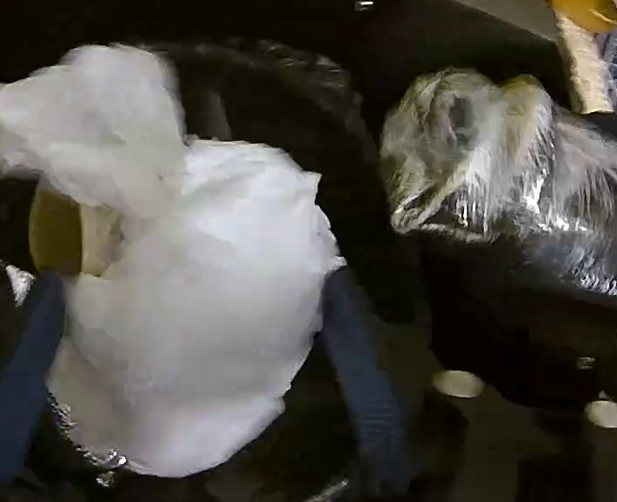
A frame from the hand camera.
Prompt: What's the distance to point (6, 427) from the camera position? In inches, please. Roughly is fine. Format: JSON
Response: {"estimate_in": 3}

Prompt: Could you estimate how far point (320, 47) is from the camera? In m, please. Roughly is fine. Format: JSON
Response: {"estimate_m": 0.29}

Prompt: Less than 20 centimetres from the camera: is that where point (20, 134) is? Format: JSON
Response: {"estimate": true}

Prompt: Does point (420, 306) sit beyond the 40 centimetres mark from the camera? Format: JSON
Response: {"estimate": false}

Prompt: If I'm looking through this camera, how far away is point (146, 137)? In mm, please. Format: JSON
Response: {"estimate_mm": 115}

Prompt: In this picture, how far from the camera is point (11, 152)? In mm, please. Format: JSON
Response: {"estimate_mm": 111}

